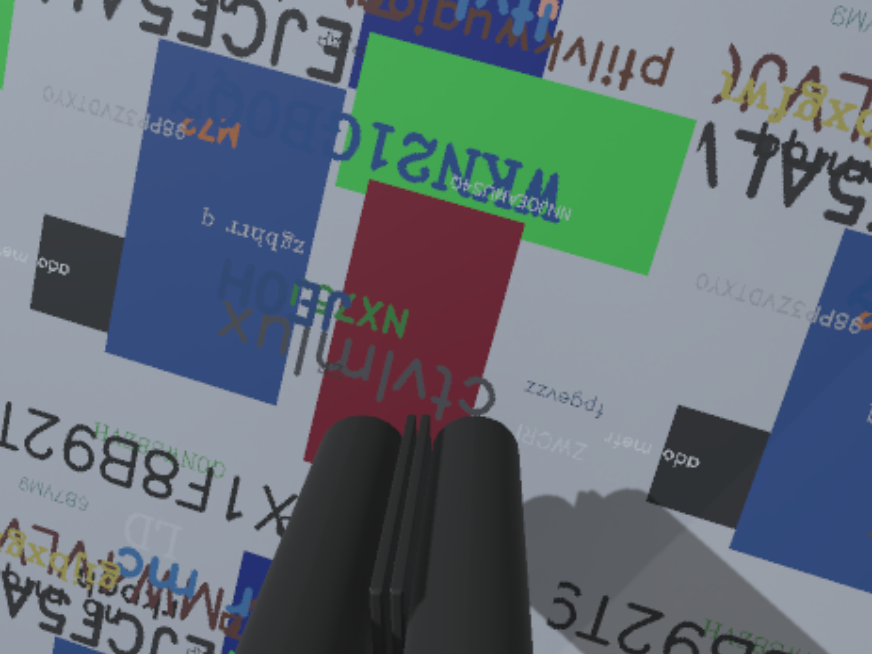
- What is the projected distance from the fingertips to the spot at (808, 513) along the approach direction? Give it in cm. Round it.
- 1 centimetre from the fingertips.
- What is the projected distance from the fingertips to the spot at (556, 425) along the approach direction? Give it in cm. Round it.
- 2 centimetres from the fingertips.
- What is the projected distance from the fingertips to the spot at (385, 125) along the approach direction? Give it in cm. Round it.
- 3 centimetres from the fingertips.
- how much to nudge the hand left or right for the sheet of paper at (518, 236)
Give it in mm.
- Roughly 15 millimetres to the right.
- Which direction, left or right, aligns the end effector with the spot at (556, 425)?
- I'd say right.
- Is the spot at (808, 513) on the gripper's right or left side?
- Confirmed: right.
